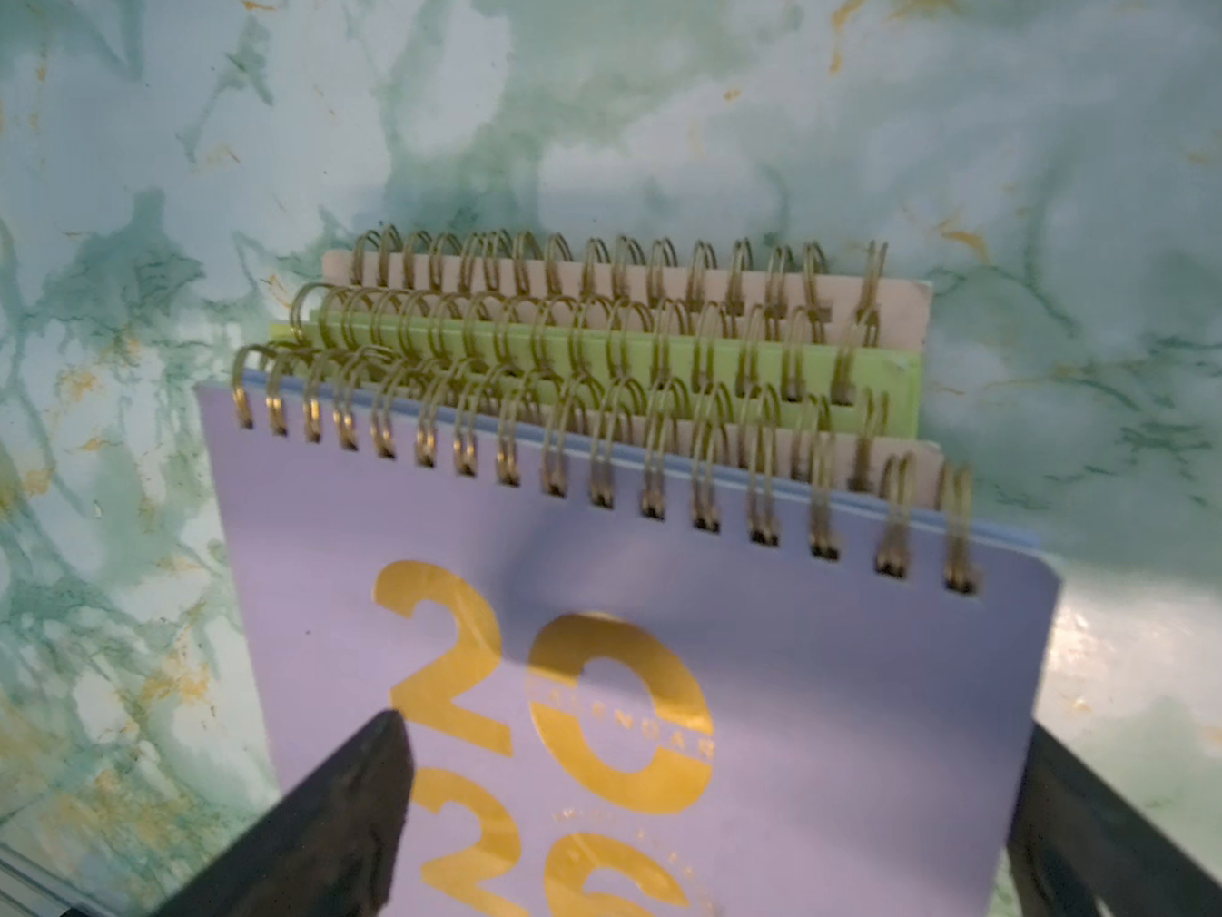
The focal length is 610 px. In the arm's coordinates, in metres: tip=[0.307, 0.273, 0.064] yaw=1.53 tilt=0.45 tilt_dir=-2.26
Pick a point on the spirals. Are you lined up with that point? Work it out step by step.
Spirals: at (600, 467)
Where the gripper would land: (690, 737)
Offset right in the picture: about -0.014 m
Offset up in the picture: about 0.041 m
Picture right, in the arm's axes = (cos(yaw), sin(yaw)) = (cos(1.53), sin(1.53)) = (0.041, 0.999)
Picture up, in the arm's axes = (-sin(yaw), cos(yaw)) = (-0.999, 0.041)
Move = offset right * picture right + offset up * picture up = -0.014 * (0.041, 0.999) + 0.041 * (-0.999, 0.041) = (-0.042, -0.012) m
Target = tip + move = (0.307, 0.273) + (-0.042, -0.012) = (0.265, 0.261) m
Length of the move = sqrt((-0.042)^2 + (-0.012)^2) = 0.044 m
Lined up (within 0.02 m)? 0.044 >= 0.02, so no
